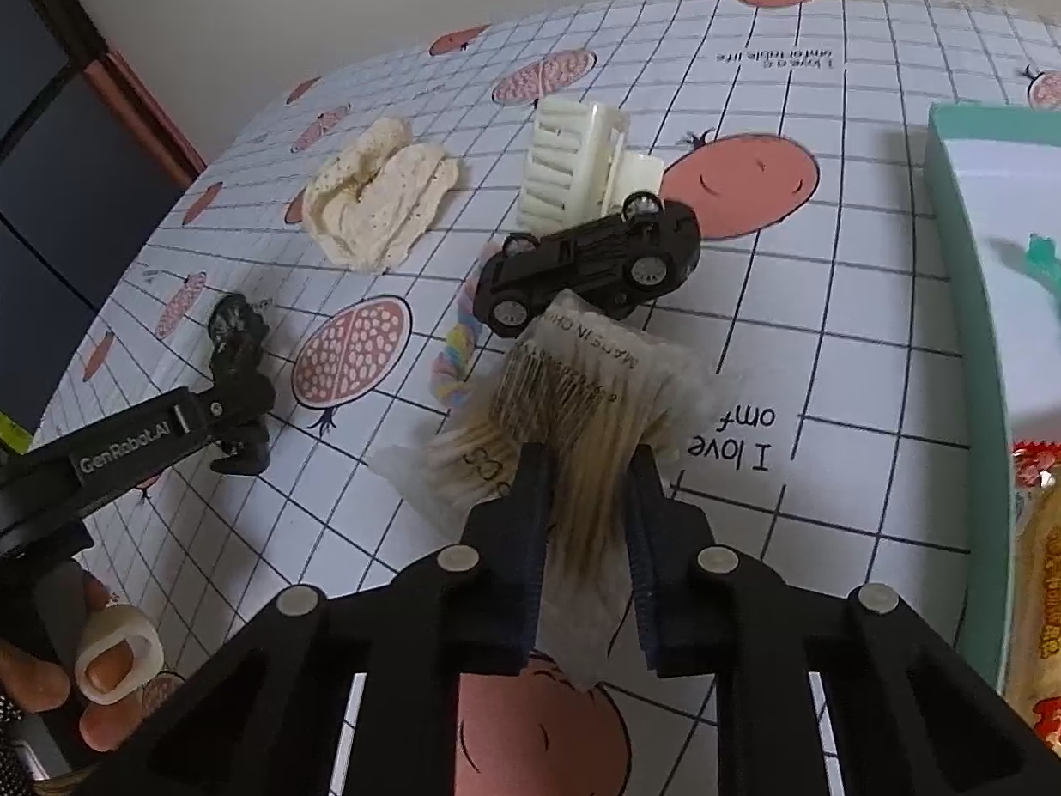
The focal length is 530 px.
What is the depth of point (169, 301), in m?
0.367
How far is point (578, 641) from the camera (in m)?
0.116
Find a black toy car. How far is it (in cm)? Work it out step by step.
Location: (620, 262)
Endpoints: (473, 307), (698, 232)
Size in pixels = √((698 − 473)² + (307 − 232)²) = 237 px
Real size ≈ 7.4 cm
Distance = focal length × real size / size in pixels = 530 × 7.4 / 237 = 16.5 cm
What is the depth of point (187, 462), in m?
0.229
